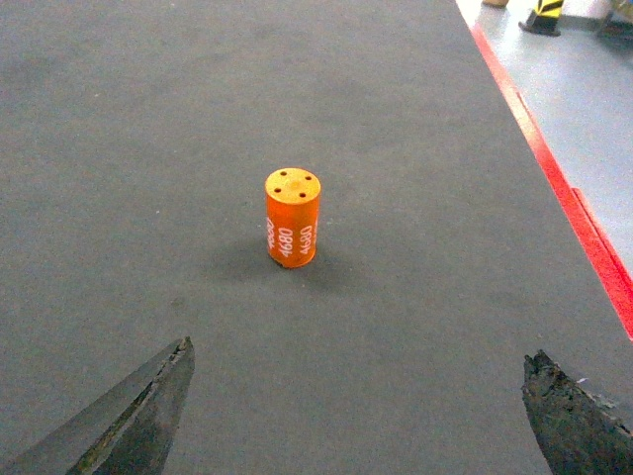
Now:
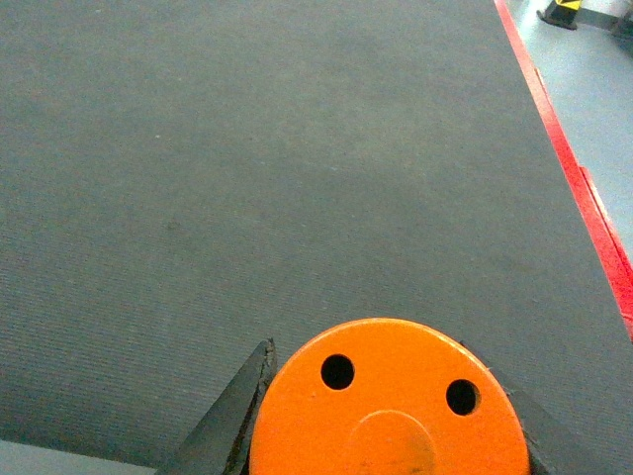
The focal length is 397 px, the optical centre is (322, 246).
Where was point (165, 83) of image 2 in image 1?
[162, 159]
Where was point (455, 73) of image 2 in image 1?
[438, 108]
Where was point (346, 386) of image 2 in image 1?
moved
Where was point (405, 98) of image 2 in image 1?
[391, 141]
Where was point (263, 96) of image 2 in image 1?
[255, 159]
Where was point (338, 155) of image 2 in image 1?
[331, 209]
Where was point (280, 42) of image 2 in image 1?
[266, 102]
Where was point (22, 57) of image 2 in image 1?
[30, 153]
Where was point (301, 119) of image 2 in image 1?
hidden
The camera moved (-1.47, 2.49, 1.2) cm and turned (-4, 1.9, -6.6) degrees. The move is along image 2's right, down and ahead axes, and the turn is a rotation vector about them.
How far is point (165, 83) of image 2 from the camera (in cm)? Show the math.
Match in image 1: (162, 159)
Lens distortion: small
Without the rotation = (162, 159) rotated by (4, -1.9, 6.6) degrees = (156, 109)
Parallax in y = 109 - 83 = 26 px
Pixels from centre = 109 - 246 = -137 px
Depth = (focal length · move down - pixels from centre · move ahead) / parallax = (397 · 2.49 - (-137) · 1.2) / 26 = (988.53 - (-164.4)) / 26 = 1152.93 / 26 = 44.3 cm
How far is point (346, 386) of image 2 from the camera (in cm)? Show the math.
Match in image 1: it moved, so can't triangulate
Depth by eye ≈ 6.9 cm
